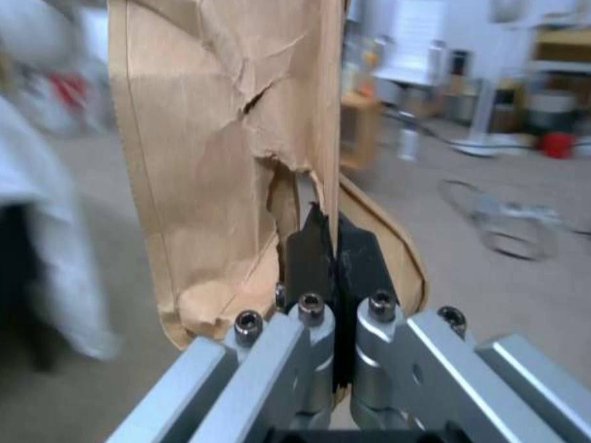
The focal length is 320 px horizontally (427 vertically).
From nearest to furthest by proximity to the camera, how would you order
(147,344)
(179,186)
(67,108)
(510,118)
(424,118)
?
1. (179,186)
2. (147,344)
3. (67,108)
4. (510,118)
5. (424,118)

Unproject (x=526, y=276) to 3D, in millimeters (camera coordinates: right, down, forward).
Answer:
(910, 165, 1219)

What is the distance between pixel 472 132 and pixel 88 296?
329.2 cm

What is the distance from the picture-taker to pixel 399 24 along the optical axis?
2.969 metres

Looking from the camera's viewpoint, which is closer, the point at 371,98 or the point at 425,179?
the point at 371,98

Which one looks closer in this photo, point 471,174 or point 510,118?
point 471,174

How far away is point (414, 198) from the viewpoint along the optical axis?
1.752 meters

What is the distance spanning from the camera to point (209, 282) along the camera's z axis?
0.170 metres

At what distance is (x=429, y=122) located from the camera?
10.849 feet

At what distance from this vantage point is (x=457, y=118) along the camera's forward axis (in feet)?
11.108

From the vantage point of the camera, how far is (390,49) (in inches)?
117.61

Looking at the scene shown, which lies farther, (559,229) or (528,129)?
(528,129)

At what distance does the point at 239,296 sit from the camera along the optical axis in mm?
165

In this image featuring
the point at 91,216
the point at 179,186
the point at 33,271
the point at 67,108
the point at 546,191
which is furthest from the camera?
the point at 67,108

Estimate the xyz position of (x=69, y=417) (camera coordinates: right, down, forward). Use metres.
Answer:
(-0.503, 0.328, 0.689)

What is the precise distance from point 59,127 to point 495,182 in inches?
119.58

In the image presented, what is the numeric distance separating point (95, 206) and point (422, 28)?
9.148 feet

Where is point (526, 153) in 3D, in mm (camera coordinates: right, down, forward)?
(1903, -419, 2560)

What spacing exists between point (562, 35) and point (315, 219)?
3538 millimetres

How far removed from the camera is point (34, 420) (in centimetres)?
68.2

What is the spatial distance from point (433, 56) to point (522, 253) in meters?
1.795

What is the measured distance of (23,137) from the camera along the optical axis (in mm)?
638

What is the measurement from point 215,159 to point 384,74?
2910mm
